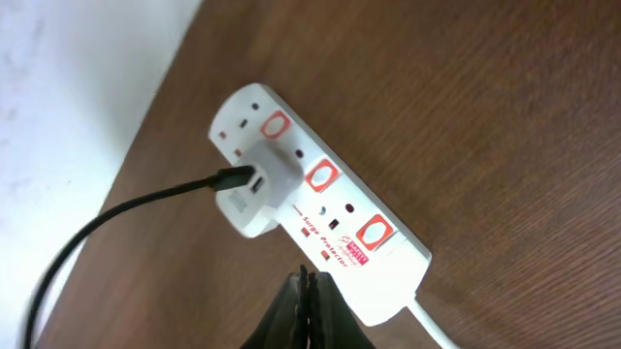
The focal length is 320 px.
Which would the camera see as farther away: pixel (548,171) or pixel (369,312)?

Pixel (369,312).

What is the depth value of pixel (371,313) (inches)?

~8.8 inches.

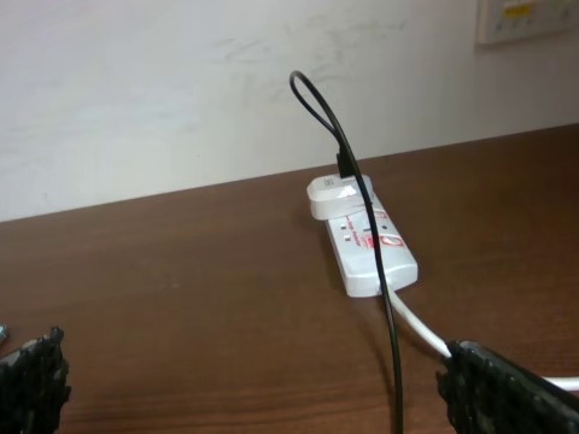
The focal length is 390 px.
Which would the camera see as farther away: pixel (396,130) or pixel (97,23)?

Pixel (396,130).

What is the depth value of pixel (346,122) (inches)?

~23.3 inches.

